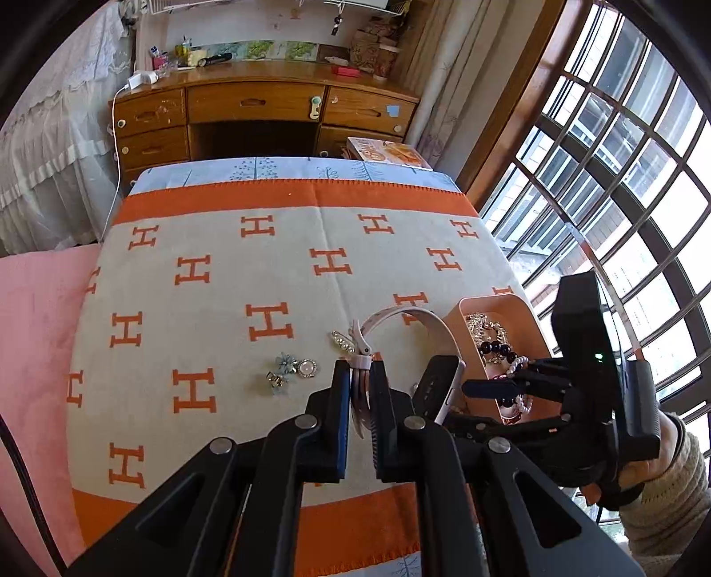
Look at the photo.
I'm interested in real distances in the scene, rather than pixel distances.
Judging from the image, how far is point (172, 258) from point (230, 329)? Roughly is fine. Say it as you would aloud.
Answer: thirteen centimetres
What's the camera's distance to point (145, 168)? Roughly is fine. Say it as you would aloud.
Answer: seventy-six centimetres
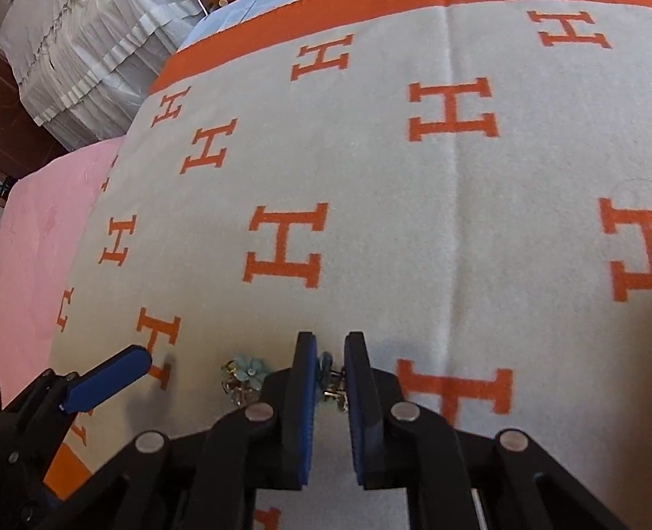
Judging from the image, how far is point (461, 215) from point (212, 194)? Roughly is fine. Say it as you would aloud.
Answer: fifteen centimetres
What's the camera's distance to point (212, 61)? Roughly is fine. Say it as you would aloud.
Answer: thirty centimetres
